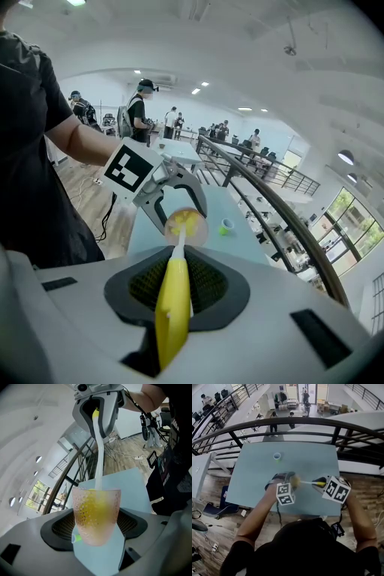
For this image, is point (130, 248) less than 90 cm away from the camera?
yes
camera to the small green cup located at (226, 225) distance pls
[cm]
~68 cm
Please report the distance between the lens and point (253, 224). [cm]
~455 cm
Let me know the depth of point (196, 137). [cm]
~635 cm
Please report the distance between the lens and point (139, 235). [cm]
~53 cm
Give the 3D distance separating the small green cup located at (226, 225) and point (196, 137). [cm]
~663 cm
